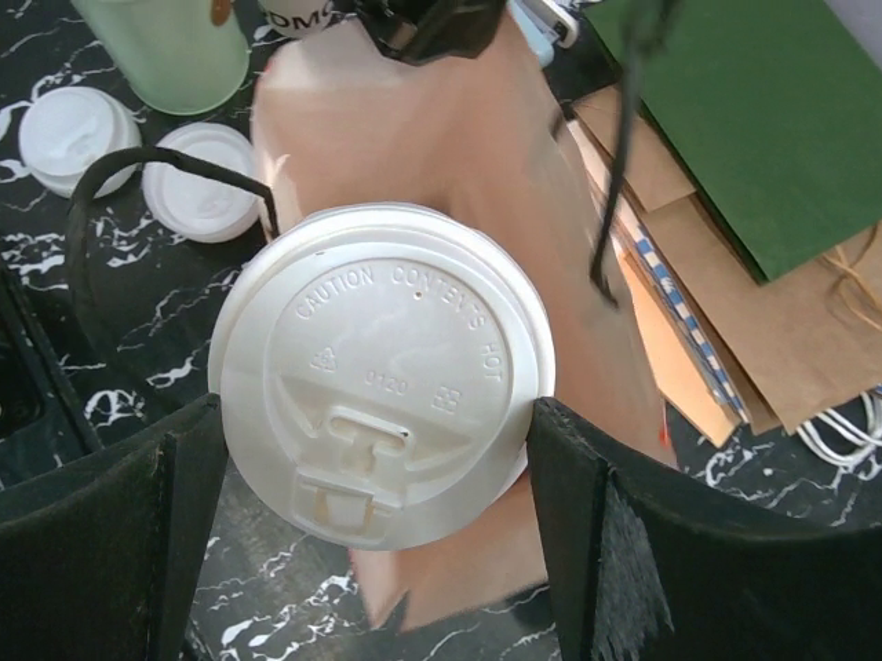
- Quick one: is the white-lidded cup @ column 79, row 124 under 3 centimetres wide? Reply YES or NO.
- NO.
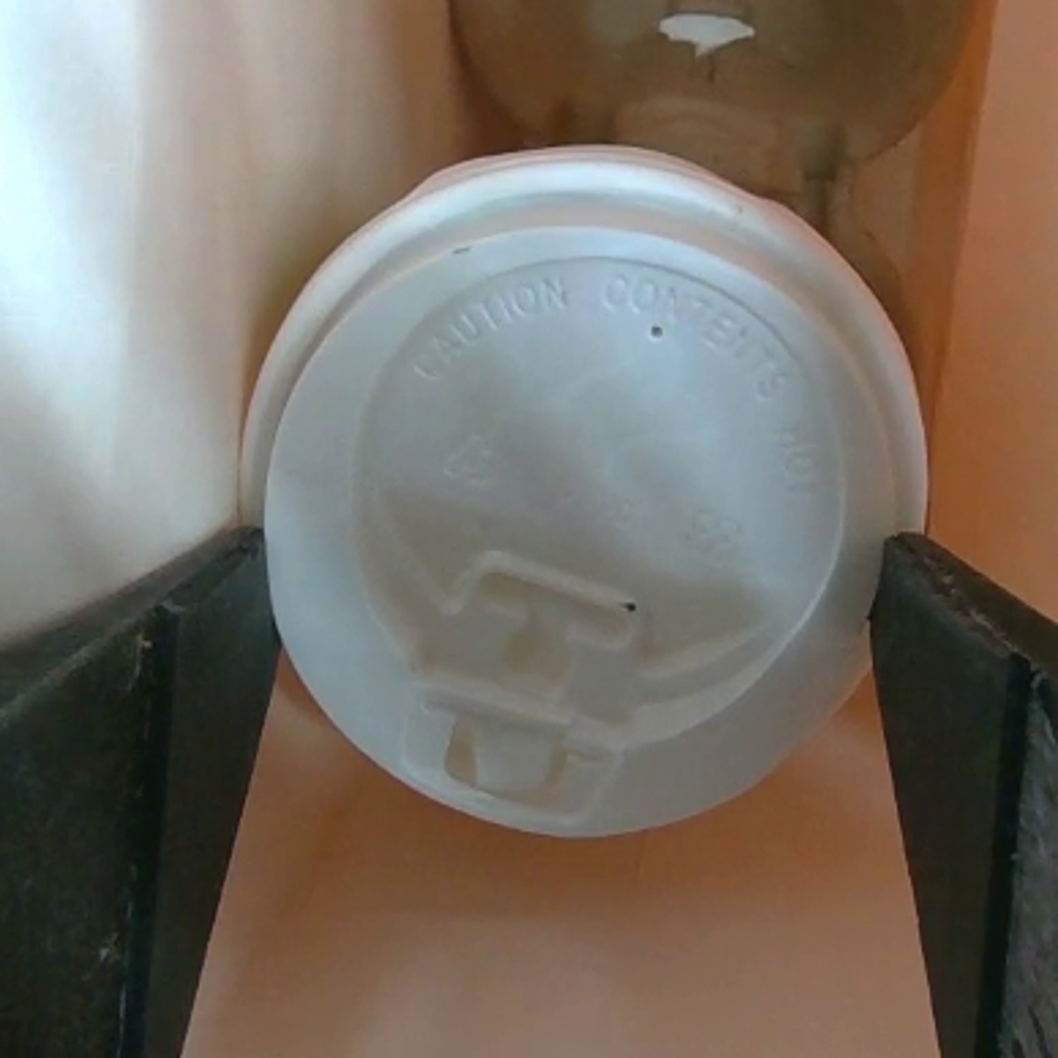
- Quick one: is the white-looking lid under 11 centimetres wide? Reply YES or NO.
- YES.
